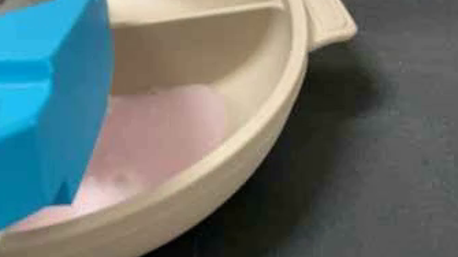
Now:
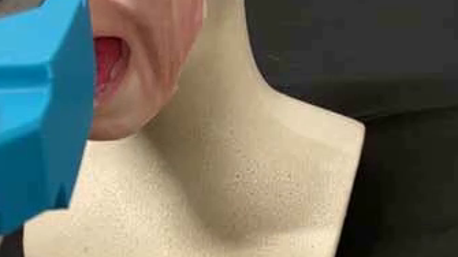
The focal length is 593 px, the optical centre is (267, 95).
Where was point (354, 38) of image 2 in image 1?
out of view
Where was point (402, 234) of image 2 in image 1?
out of view
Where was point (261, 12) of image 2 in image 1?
out of view
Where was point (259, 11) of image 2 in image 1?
out of view
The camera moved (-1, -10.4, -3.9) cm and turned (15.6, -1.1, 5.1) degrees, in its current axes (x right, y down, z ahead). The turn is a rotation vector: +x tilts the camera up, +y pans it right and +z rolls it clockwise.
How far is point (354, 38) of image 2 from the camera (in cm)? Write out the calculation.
Same point in image 1: out of view, so can't triangulate
Estimated depth ≈ 71.6 cm
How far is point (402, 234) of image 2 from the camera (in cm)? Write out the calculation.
Same point in image 1: out of view, so can't triangulate
Estimated depth ≈ 40.6 cm
